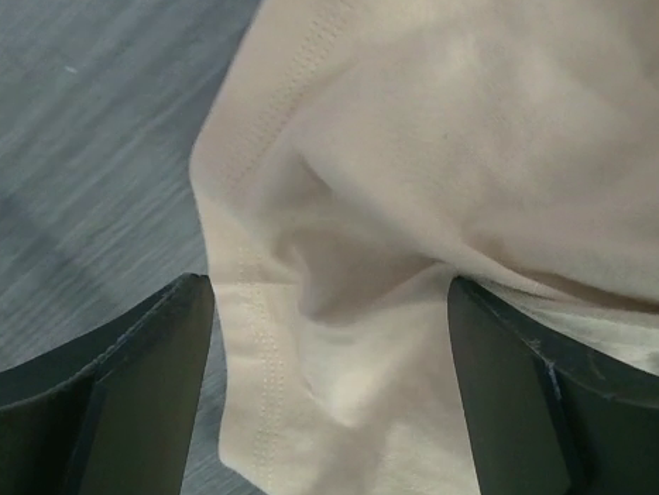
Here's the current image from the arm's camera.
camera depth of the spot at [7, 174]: 0.188 metres
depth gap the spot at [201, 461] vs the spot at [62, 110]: 0.053 metres
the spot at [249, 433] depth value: 0.200 metres
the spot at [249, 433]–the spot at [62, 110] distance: 0.127 metres
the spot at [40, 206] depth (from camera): 0.192 metres
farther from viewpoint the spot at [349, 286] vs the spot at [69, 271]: the spot at [69, 271]
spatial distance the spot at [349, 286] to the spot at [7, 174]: 0.122 metres
